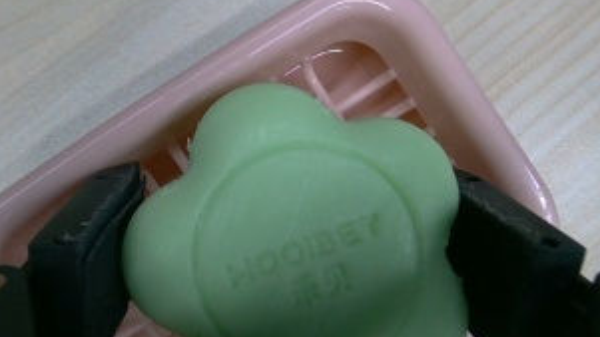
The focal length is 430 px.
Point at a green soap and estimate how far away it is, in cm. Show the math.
Position in the image: (286, 266)
Endpoints: (124, 244), (445, 244)
Span in the image = 445 − 124 = 321 px
Real span ≈ 5.6 cm
Depth = focal length × real span / span in the image = 430 × 5.6 / 321 = 7.5 cm
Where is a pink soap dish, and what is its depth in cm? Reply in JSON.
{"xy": [355, 44], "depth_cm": 11.8}
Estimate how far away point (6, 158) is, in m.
0.124
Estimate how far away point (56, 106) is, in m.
0.124
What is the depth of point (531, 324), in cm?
6.8
